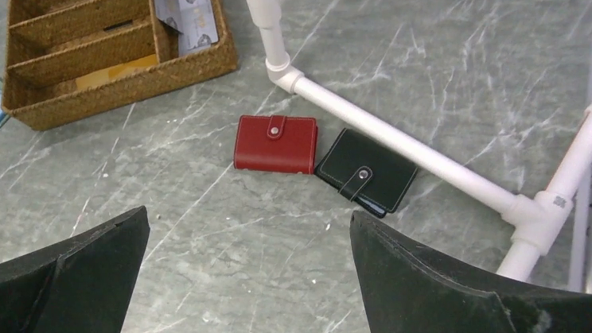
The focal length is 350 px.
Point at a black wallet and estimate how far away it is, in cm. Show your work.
Location: (363, 169)
Edge pixels: (329, 150), (403, 194)
Size in the image = √((403 - 329)² + (194 - 150)²) = 86 px
True size ≈ 10.3 cm
Depth = focal length × true size / size in the image = 350 × 10.3 / 86 = 41.9 cm
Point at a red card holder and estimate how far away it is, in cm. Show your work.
Location: (276, 138)
Edge pixels: (235, 140), (315, 146)
Size in the image = √((315 - 235)² + (146 - 140)²) = 80 px
True size ≈ 10.6 cm
Depth = focal length × true size / size in the image = 350 × 10.6 / 80 = 46.4 cm
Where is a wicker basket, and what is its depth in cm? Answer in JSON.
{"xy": [84, 26], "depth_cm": 59.1}
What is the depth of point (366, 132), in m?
0.444
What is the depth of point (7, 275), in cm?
7.5
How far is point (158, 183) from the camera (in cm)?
49.1
